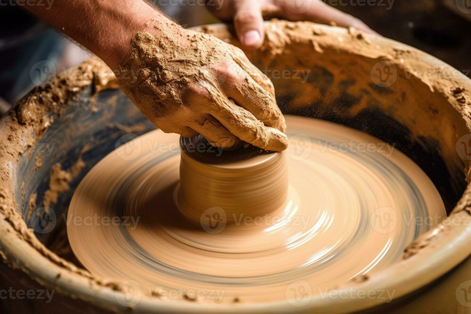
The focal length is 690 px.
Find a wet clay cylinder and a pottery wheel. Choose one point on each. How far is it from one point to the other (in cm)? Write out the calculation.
Wet clay cylinder: at (230, 180), depth: about 57.1 cm
Pottery wheel: at (262, 246), depth: about 57.4 cm
Difference across the image: about 6.1 cm
Depth difference = 57.4 - 57.1 = 0.3 cm
Straight-line distance = sqrt(difference across the image^2 + depth difference^2) = sqrt(6.1^2 + 0.3^2) = 6.1 cm
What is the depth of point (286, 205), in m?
0.61
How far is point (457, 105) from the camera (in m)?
0.62
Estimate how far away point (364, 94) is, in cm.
74.3
